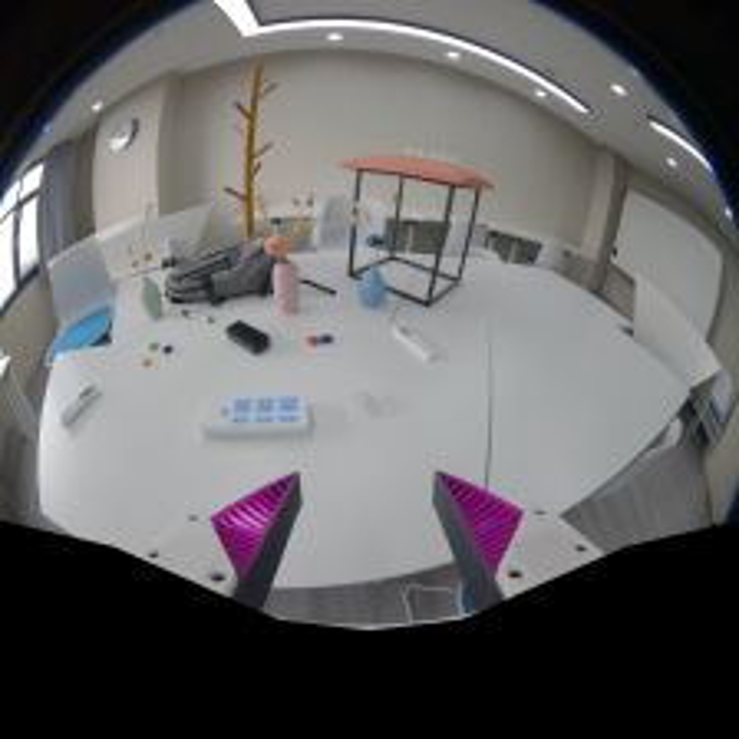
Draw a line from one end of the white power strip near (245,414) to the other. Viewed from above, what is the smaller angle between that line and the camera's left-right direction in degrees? 10
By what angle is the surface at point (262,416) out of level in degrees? 2
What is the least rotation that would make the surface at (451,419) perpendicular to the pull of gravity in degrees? 0
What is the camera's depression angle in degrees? 40
